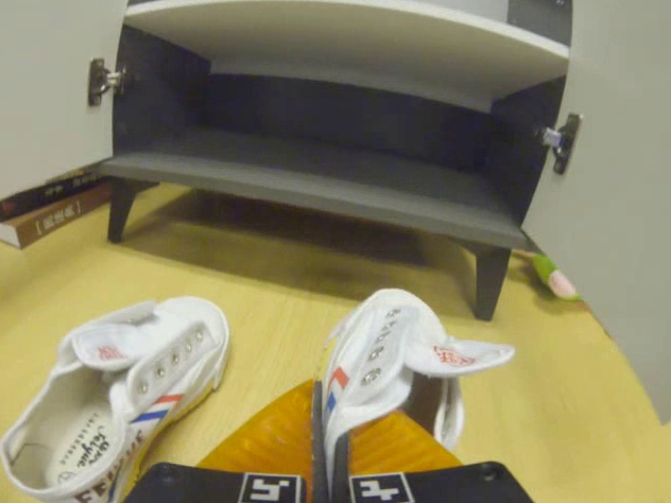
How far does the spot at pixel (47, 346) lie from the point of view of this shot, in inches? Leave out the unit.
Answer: 8.4
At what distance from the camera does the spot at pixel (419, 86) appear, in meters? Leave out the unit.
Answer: 0.440
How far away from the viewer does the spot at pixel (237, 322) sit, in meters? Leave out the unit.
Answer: 0.300
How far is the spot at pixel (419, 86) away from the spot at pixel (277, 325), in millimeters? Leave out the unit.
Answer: 421
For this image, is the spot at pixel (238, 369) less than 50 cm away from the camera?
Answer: yes
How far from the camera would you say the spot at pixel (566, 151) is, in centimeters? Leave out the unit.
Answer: 22.8
